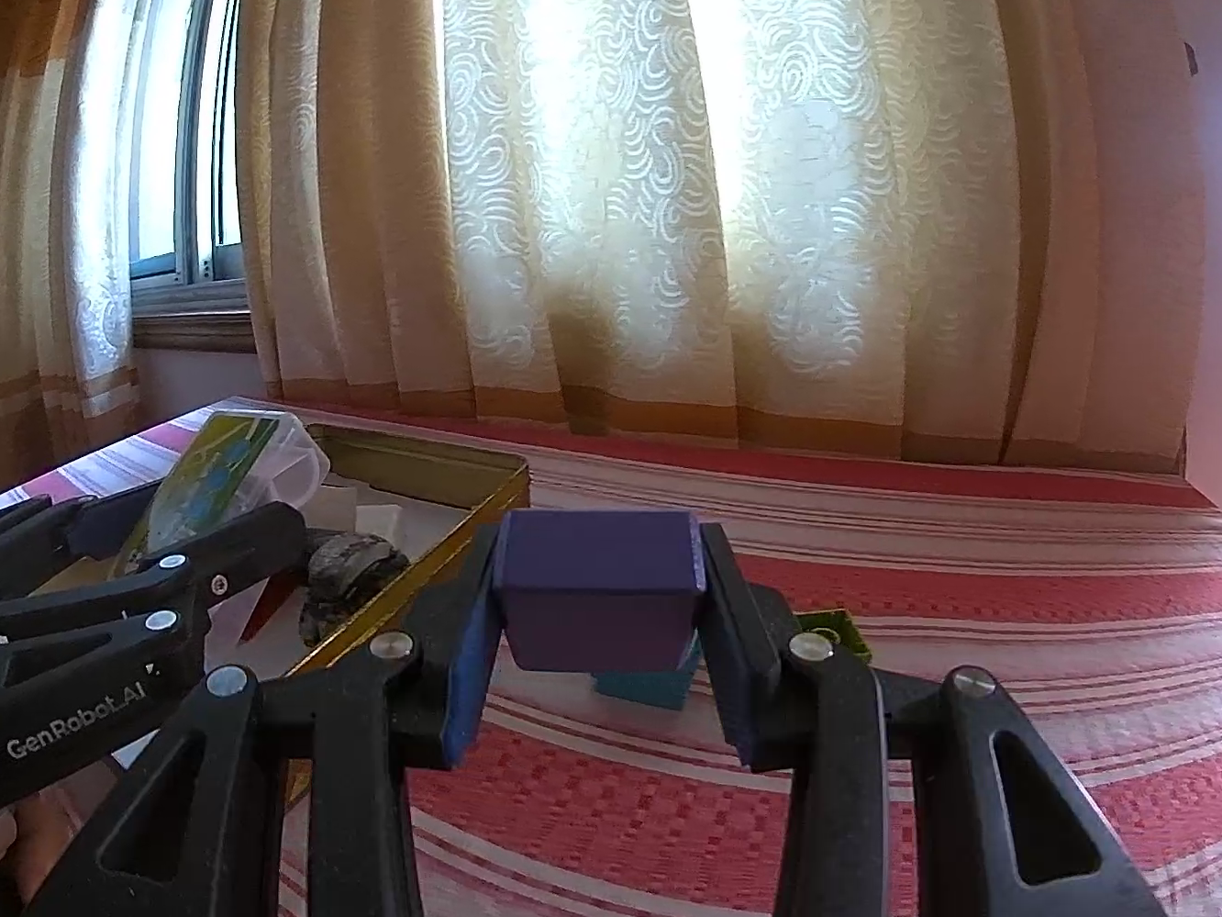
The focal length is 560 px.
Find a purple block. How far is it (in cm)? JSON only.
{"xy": [596, 591], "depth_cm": 9.4}
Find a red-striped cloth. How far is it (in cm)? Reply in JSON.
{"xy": [637, 844], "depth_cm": 14.5}
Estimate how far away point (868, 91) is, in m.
0.36
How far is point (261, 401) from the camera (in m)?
0.64
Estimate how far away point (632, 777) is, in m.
0.17
